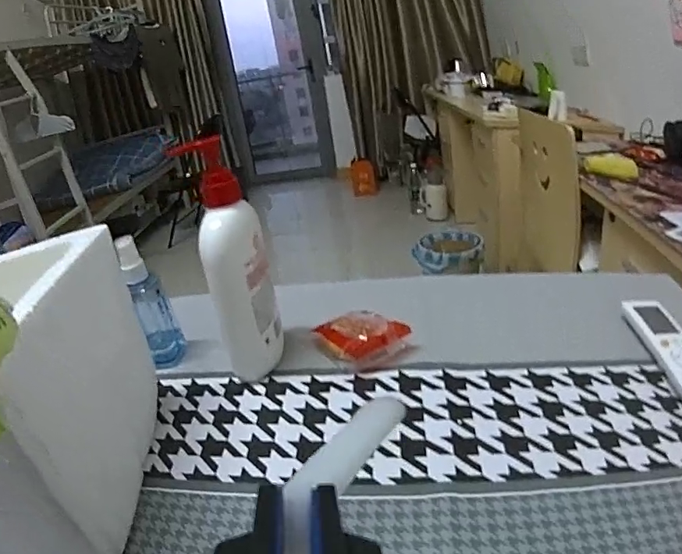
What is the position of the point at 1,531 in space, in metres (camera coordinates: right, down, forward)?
(-0.194, 0.137, 0.193)

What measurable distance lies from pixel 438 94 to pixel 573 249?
197.0 centimetres

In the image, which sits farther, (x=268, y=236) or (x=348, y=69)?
(x=348, y=69)

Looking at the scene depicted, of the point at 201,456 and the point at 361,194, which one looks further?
the point at 361,194

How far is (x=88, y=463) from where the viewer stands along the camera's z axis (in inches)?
8.96

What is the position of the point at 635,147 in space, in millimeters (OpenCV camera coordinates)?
(797, -392, 1095)

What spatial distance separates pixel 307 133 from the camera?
12.597 feet

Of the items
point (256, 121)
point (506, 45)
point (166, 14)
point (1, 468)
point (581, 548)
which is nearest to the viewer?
point (1, 468)

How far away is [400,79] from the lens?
11.279ft

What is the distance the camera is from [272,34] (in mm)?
3487

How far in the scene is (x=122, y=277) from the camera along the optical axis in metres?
0.310

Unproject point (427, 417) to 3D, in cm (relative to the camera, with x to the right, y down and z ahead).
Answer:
(6.2, 9.7, 32.3)

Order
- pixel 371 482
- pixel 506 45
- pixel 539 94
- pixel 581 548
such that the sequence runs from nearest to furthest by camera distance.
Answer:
pixel 581 548, pixel 371 482, pixel 539 94, pixel 506 45

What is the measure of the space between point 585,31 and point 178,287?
7.539 feet

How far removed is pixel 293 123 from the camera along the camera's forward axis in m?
3.811

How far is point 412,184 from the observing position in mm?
3041

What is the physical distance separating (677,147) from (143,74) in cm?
319.4

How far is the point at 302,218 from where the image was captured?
3057 millimetres

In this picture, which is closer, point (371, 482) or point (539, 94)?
point (371, 482)

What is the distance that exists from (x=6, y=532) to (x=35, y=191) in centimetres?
347.3

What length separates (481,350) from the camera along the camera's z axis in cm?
38.7

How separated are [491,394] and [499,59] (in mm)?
2831

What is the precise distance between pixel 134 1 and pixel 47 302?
12.957ft
